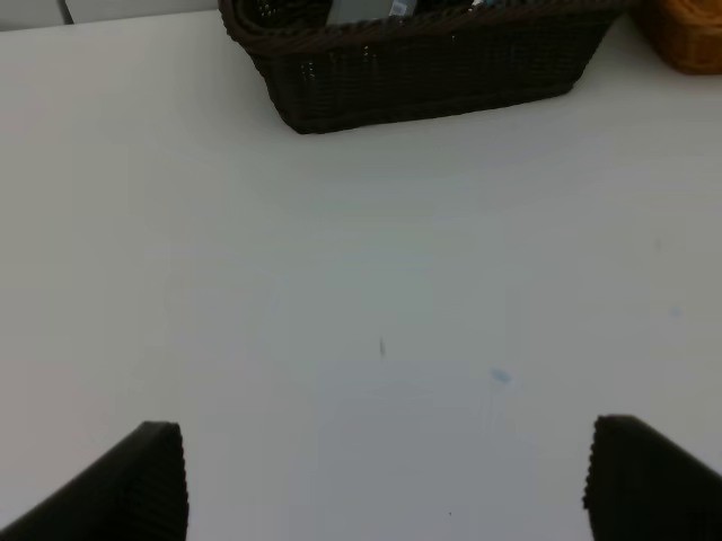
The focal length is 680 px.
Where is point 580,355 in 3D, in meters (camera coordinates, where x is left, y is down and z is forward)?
(-0.135, 0.051, 0.436)

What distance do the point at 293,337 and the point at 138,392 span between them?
100mm

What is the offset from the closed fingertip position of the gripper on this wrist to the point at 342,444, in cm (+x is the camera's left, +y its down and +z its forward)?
(1.8, 6.9, 27.5)

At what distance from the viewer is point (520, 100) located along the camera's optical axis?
576 millimetres

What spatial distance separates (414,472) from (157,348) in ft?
0.594

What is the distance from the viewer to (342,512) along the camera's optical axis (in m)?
0.374

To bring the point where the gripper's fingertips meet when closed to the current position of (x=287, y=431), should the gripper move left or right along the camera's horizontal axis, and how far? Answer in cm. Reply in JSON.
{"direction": "left", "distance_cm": 5.1}

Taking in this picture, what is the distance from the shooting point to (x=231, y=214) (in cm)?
51.4

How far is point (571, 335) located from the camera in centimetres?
44.6

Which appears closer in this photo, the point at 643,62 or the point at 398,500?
the point at 398,500

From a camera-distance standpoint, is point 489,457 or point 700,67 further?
point 700,67

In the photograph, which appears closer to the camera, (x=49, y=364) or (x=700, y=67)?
(x=49, y=364)

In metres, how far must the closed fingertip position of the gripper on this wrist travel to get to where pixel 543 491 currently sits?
0.289

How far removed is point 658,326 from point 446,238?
153mm

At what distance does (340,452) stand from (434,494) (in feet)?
0.192

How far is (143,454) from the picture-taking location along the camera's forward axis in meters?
0.110

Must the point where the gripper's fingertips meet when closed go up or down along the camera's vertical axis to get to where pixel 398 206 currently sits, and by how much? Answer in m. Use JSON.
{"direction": "up", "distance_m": 0.082}

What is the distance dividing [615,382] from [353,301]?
0.174 meters

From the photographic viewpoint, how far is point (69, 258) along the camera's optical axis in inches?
19.14

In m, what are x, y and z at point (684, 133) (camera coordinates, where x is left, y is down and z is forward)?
(-0.263, -0.117, 0.572)

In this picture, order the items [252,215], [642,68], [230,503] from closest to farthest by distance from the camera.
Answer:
1. [230,503]
2. [252,215]
3. [642,68]

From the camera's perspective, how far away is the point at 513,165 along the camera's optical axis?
549 millimetres

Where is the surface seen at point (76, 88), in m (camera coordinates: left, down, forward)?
(0.256, -0.164, 0.609)

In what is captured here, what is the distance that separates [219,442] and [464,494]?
14.3 centimetres

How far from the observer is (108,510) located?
9.4 centimetres

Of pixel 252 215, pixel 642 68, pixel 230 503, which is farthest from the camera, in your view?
pixel 642 68

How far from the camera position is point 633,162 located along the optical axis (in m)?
0.550
